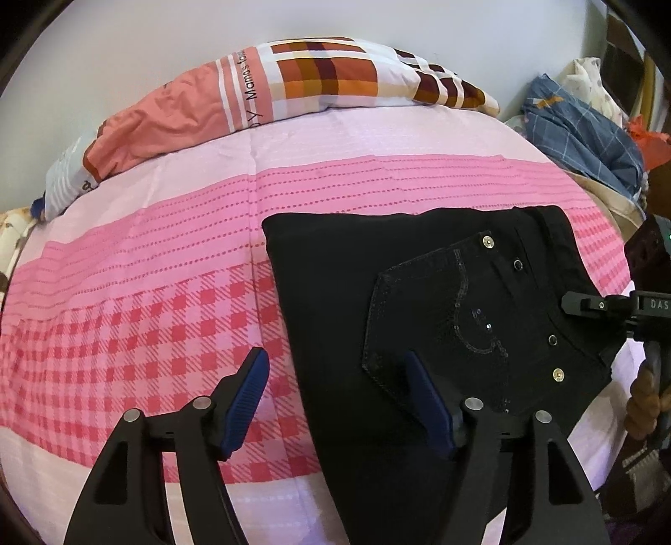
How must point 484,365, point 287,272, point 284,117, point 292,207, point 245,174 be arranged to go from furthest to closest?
1. point 284,117
2. point 245,174
3. point 292,207
4. point 287,272
5. point 484,365

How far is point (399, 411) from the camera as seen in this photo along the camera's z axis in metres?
0.123

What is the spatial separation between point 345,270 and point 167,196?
25.3 cm

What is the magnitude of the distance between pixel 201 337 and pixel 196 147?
320 mm

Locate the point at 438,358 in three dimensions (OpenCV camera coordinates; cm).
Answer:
(5.9, 4.3, 13.6)

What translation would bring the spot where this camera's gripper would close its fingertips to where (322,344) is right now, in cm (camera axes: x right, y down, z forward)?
(-0.7, 0.0, 1.3)

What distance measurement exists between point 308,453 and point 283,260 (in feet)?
0.410

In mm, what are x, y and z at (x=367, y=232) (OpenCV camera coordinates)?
(22, -36, 178)

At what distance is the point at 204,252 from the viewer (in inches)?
8.21

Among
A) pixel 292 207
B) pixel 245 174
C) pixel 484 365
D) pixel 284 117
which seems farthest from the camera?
pixel 284 117

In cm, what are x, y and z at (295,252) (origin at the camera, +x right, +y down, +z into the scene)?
(-2.8, -2.1, 17.3)

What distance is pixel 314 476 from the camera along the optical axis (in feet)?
0.392

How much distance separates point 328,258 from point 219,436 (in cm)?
12.8

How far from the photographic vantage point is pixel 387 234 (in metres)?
0.177

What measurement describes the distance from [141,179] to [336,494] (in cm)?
43.6

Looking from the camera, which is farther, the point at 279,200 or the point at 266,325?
the point at 279,200

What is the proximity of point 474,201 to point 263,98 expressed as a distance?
33.5 cm

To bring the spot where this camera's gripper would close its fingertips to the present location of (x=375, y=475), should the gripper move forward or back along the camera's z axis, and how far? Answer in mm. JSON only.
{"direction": "back", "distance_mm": 24}

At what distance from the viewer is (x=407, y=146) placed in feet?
1.030

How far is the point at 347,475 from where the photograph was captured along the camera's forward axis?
0.108 m

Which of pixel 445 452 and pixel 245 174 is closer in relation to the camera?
pixel 445 452

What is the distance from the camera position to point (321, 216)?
0.631 feet

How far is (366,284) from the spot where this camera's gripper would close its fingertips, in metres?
0.049

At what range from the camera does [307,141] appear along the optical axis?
0.313m

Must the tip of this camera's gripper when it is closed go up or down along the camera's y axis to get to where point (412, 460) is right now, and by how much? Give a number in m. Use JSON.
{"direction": "down", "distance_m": 0.059}

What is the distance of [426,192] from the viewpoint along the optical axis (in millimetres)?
256
